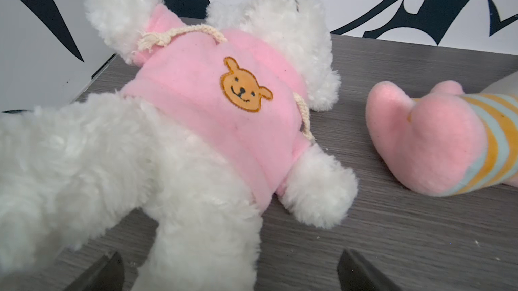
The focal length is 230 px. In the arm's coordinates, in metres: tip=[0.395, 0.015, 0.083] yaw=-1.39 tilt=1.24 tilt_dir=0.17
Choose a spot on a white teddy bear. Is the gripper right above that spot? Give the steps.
White teddy bear: pixel (188, 147)
Going straight down, the gripper lands at: (227, 266)
Offset right in the image ≈ -0.019 m
Offset up in the image ≈ 0.044 m
Image right, in the arm's axes = (cos(yaw), sin(yaw)) = (cos(-1.39), sin(-1.39)) = (0.180, -0.984)
Image up, in the arm's axes = (-sin(yaw), cos(yaw)) = (0.984, 0.180)
Move = offset right · image right + offset up · image up = -0.019 · (0.180, -0.984) + 0.044 · (0.984, 0.180) = (0.040, 0.027) m
New position = tip + move = (0.395, 0.015) + (0.040, 0.027) = (0.435, 0.042) m
Length of the move = √(0.040² + 0.027²) = 0.048 m
Lined up (within 0.02 m)? 0.048 ≥ 0.02, so no
